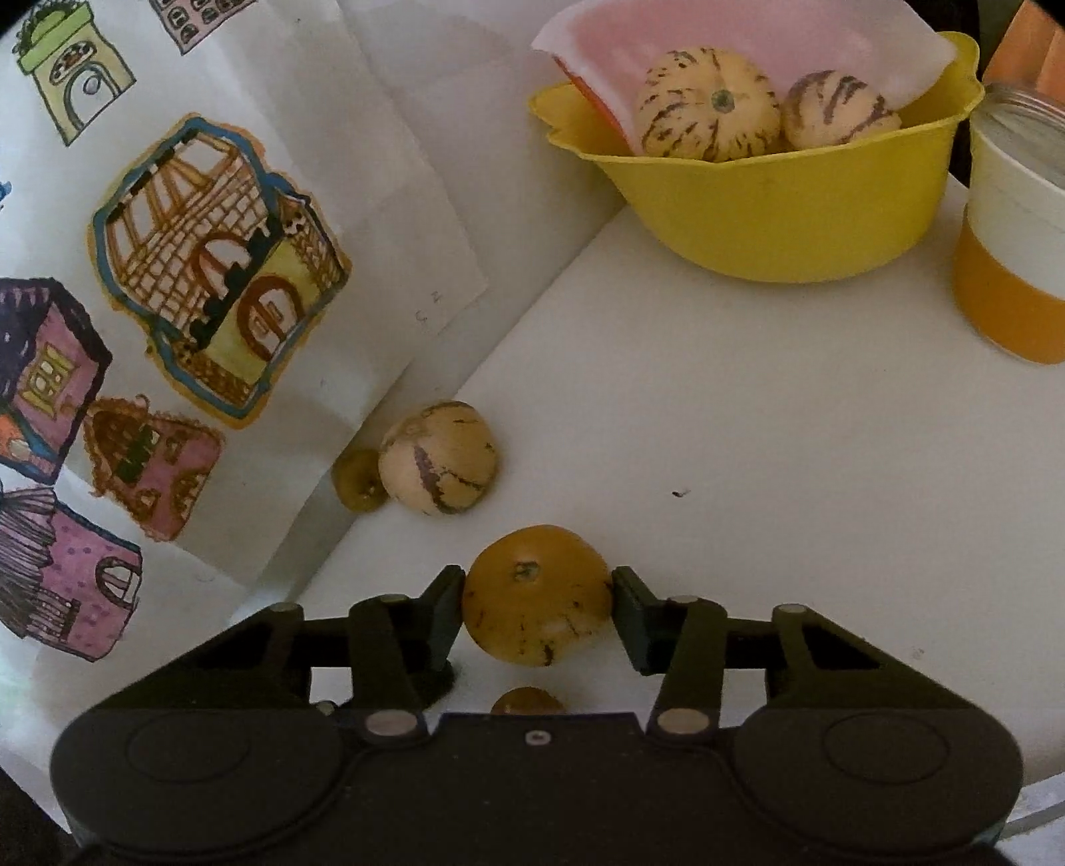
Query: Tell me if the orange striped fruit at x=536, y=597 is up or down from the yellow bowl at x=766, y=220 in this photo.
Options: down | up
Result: down
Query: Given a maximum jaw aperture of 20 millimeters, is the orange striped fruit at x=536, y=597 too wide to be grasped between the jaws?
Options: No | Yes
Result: Yes
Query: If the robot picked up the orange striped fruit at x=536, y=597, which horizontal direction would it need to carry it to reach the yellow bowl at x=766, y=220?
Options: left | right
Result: right
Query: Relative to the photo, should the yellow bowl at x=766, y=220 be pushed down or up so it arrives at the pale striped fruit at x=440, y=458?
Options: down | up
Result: down
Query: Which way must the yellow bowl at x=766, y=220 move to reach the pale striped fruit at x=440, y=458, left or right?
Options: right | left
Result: left
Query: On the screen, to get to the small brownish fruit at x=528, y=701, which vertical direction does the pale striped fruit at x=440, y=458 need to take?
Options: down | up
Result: down
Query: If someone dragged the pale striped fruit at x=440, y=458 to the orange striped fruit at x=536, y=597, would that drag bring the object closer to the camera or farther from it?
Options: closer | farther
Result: closer
